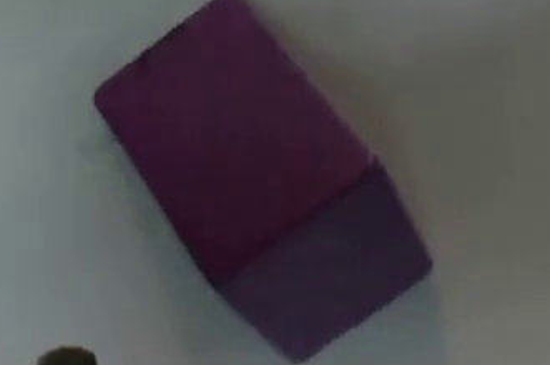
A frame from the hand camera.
Operator: Guess the length of the purple block at (250, 161). (Unit: cm) Leave out the unit.
Robot: 5.9
Operator: Let me know whether the purple block at (250, 161) exceeds 4 cm in width. Answer yes or no.
Robot: No.
Operator: How much distance separates the camera from the purple block at (250, 161) in cm? Leave out the unit.
Robot: 14.9
